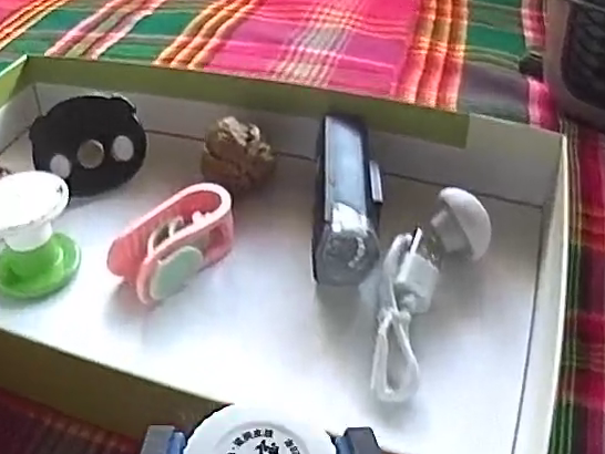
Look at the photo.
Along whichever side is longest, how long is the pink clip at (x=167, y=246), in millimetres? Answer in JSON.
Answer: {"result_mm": 46}
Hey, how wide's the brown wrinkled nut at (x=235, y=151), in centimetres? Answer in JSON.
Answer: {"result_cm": 2.9}
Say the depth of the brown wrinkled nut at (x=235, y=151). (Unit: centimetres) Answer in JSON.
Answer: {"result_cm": 25.0}
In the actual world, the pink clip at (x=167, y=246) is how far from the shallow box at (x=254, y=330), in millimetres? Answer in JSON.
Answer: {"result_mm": 40}
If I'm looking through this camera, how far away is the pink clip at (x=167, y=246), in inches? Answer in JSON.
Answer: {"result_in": 8.8}
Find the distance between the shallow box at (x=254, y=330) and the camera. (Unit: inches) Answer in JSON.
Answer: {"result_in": 8.6}
